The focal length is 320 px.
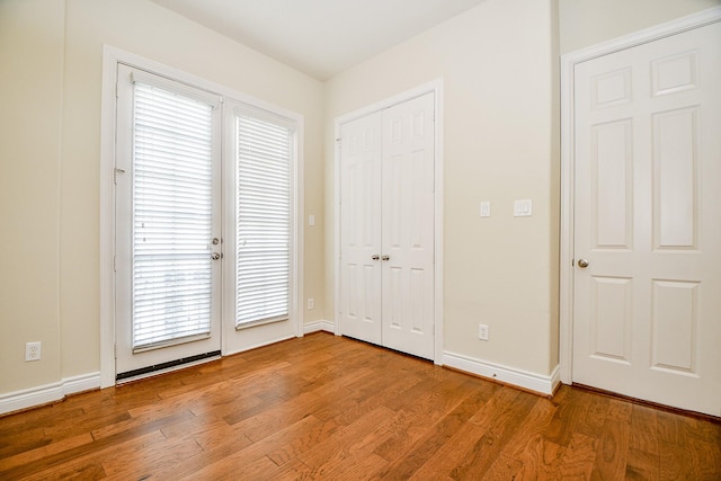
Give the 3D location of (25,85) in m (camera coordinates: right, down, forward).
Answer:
(-2.10, -0.97, 2.01)

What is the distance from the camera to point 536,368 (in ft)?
7.51

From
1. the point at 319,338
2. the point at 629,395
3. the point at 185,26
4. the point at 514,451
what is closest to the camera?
the point at 514,451

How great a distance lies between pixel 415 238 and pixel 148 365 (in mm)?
2440

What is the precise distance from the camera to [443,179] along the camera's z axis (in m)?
2.76

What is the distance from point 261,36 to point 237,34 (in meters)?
0.22

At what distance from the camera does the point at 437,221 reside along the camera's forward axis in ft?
9.15

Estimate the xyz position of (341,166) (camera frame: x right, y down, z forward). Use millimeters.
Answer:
(-211, -846, 3645)

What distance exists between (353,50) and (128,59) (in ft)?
6.31

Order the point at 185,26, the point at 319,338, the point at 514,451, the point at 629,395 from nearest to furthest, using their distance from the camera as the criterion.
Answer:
1. the point at 514,451
2. the point at 629,395
3. the point at 185,26
4. the point at 319,338

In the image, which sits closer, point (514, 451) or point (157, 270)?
point (514, 451)

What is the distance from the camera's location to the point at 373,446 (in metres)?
1.68

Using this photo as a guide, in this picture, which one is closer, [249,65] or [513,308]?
[513,308]

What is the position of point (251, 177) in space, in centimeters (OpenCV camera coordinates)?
(-107, -62, 315)

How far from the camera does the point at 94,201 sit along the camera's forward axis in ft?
7.50

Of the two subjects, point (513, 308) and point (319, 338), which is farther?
point (319, 338)

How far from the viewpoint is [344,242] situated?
362cm

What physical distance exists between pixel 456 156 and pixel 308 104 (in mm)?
1934

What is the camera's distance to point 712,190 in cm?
193

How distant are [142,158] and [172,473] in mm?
2148

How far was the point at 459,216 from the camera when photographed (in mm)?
2674

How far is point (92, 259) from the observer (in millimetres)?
2281

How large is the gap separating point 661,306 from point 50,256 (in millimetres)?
4001
